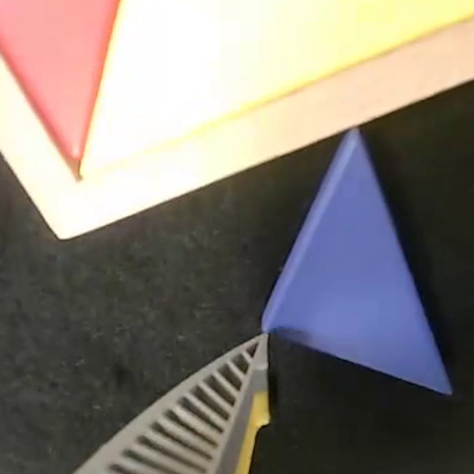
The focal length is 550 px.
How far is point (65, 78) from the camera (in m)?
0.101
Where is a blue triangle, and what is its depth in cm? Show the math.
Pixel: (354, 287)
Endpoints: (264, 310), (405, 260)
Size in pixels = √((405 − 264)² + (310 − 260)²) = 150 px
Real size ≈ 3.3 cm
Distance = focal length × real size ÷ size in pixels = 550 × 3.3 ÷ 150 = 12.1 cm
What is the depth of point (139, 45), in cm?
9.9
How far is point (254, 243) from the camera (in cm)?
12.1
